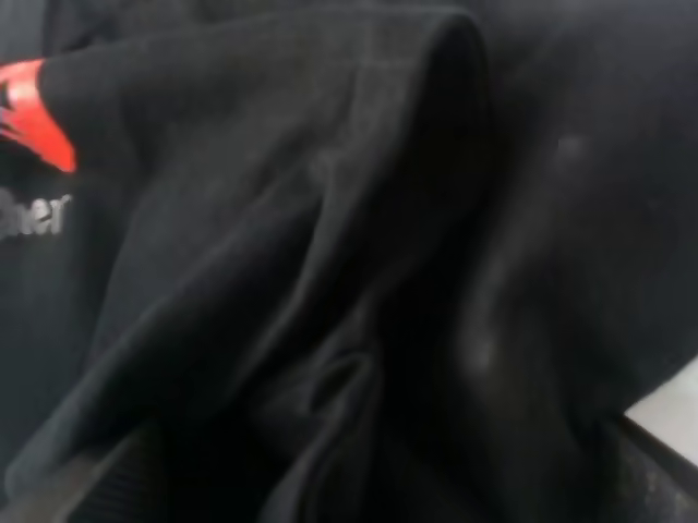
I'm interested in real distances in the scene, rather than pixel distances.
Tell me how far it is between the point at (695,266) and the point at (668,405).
Roughly 2.6 centimetres in a straight line.
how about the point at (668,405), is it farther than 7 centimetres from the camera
Yes
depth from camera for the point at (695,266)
12.2 centimetres.
